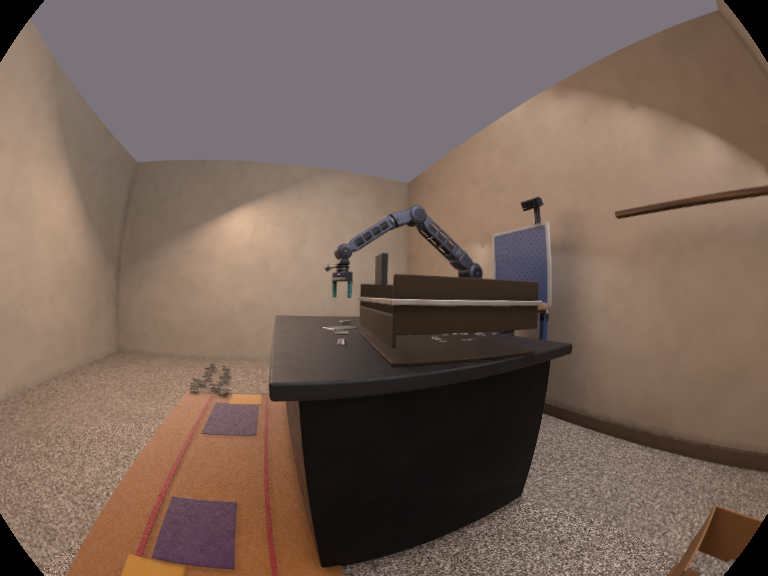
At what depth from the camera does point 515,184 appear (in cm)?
208.0

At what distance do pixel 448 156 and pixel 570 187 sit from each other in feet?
5.966

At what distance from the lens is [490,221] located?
2404 millimetres

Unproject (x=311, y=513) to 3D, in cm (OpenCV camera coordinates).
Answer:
(-18.9, 58.7, 50.7)

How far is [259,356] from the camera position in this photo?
124.42 inches

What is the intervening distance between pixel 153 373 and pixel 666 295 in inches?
166.74

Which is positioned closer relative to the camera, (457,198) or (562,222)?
(562,222)

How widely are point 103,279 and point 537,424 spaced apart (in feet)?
14.120

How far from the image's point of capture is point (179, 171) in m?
2.712

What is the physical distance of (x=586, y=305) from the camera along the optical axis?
1.473m

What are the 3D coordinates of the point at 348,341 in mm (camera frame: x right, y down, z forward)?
(-127, 192, 945)

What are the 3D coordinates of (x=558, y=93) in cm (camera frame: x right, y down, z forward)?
(145.2, -161.8, 147.8)

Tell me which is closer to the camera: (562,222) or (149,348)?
(562,222)

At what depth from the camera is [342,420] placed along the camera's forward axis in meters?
0.548

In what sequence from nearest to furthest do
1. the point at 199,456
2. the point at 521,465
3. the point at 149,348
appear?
the point at 521,465, the point at 199,456, the point at 149,348

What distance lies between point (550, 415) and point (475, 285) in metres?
1.698

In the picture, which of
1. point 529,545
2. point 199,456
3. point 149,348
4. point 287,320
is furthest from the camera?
point 149,348

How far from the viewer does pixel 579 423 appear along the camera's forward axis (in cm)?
135.2

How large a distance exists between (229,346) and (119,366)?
4.933 ft

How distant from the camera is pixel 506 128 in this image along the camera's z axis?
2101 millimetres

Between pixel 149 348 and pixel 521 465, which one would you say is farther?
pixel 149 348

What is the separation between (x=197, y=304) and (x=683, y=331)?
178.87 inches

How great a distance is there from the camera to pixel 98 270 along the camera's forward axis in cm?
190.3
